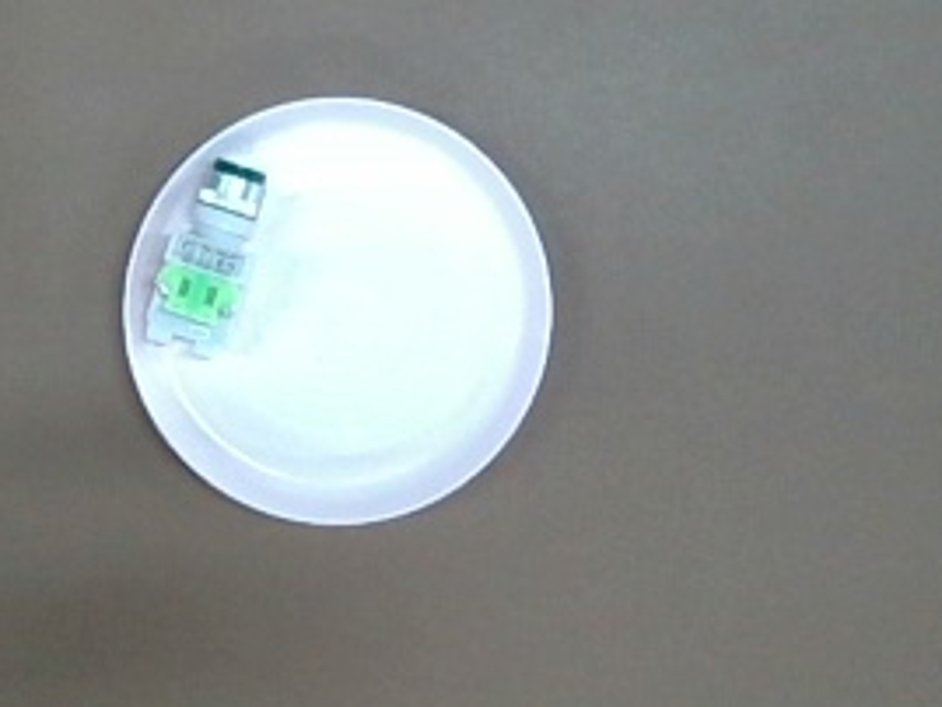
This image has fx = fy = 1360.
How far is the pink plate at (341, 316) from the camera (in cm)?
59.2
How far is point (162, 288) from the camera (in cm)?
57.4
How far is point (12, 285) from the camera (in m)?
0.60
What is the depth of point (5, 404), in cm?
60.9
